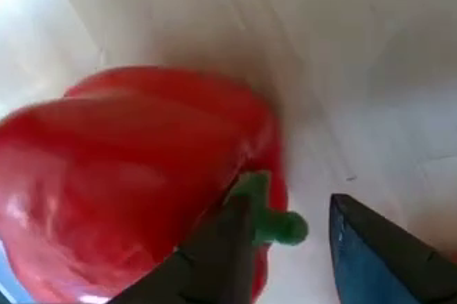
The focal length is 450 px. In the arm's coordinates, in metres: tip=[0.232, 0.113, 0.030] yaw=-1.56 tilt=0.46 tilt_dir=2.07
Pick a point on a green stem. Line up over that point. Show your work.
Green stem: at (273, 223)
Going straight down, the gripper lands at: (341, 133)
Offset right in the picture ≈ -0.006 m
Offset up in the picture ≈ -0.002 m
Picture right, in the arm's axes = (cos(yaw), sin(yaw)) = (cos(-1.56), sin(-1.56)) = (0.011, -1.000)
Picture up, in the arm's axes = (-sin(yaw), cos(yaw)) = (1.000, 0.011)
Move = offset right × picture right + offset up × picture up = -0.006 × (0.011, -1.000) + (-0.002) × (1.000, 0.011) = (-0.002, 0.006) m
Target = tip + move = (0.232, 0.113) + (-0.002, 0.006) = (0.230, 0.119) m
Distance to move = √((-0.002)² + 0.006²) = 0.006 m
Lined up to begin with (within 0.02 m)? 0.006 < 0.02, so yes
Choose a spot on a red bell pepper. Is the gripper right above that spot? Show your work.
Red bell pepper: at (128, 198)
Going straight down, the gripper lands at: (341, 133)
Offset right in the picture ≈ -0.034 m
Offset up in the picture ≈ 0.009 m (measured parallel to the ground, though from here the point appears below the landing spot)
Picture right, in the arm's axes = (cos(yaw), sin(yaw)) = (cos(-1.56), sin(-1.56)) = (0.011, -1.000)
Picture up, in the arm's axes = (-sin(yaw), cos(yaw)) = (1.000, 0.011)
Move = offset right × picture right + offset up × picture up = -0.034 × (0.011, -1.000) + 0.009 × (1.000, 0.011) = (0.009, 0.034) m
Target = tip + move = (0.232, 0.113) + (0.009, 0.034) = (0.241, 0.147) m
Distance to move = √(0.009² + 0.034²) = 0.035 m
Lined up (within 0.02 m)? 0.035 ≥ 0.02, so no
